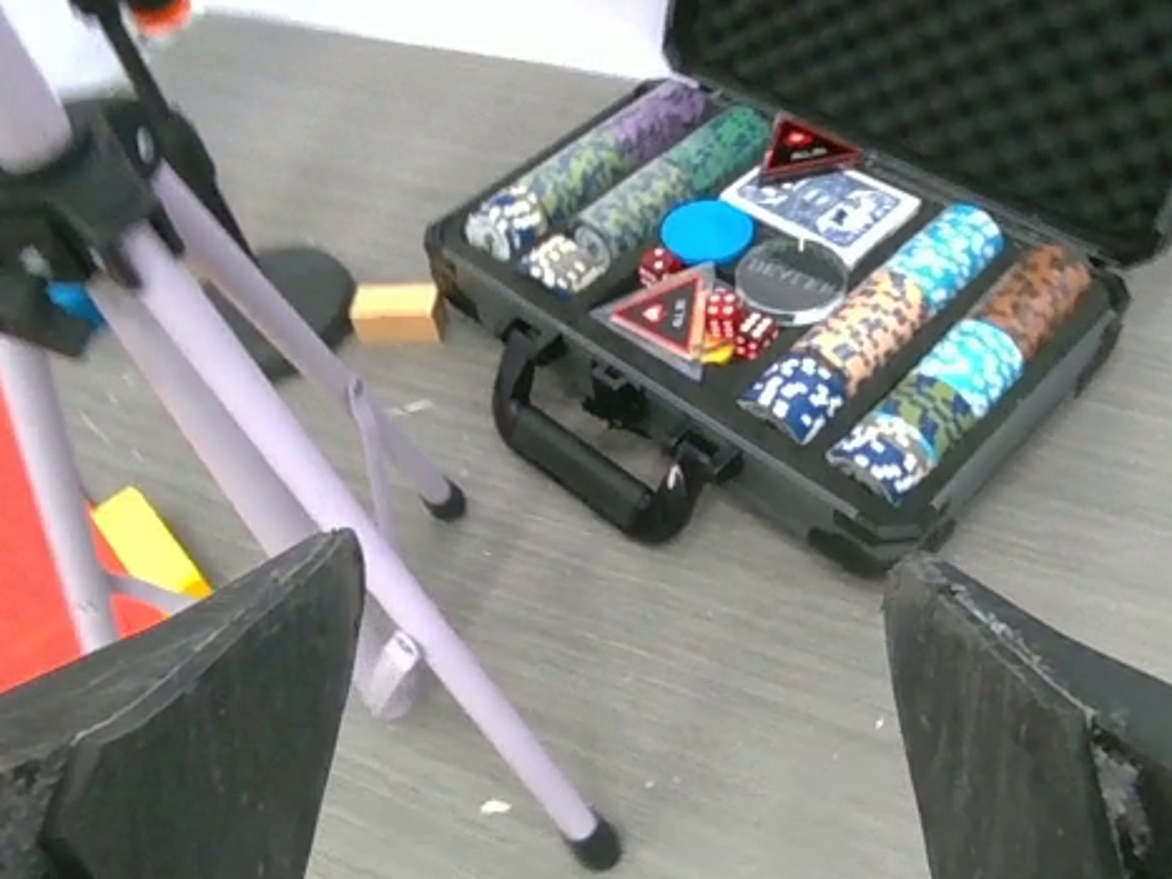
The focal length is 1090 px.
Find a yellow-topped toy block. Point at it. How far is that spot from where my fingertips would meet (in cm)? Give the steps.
Where the fingertips would meet: at (615, 566), depth ≈ 14.9 cm
Yellow-topped toy block: at (400, 312), depth ≈ 63.5 cm
Ahead = object depth − fingertip depth = 63.5 − 14.9 = 48.6 cm
Right of the fingertips ≈ -13.6 cm
Down from the fingertips ≈ -9.3 cm
Distance = √(ahead² + right² + down²) = √(48.6² + (-13.6)² + (-9.3)²) = 51.3 cm
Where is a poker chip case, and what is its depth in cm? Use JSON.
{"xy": [990, 1], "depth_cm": 56.2}
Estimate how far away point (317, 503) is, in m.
0.306
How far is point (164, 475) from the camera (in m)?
0.607
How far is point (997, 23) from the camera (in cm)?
56.4
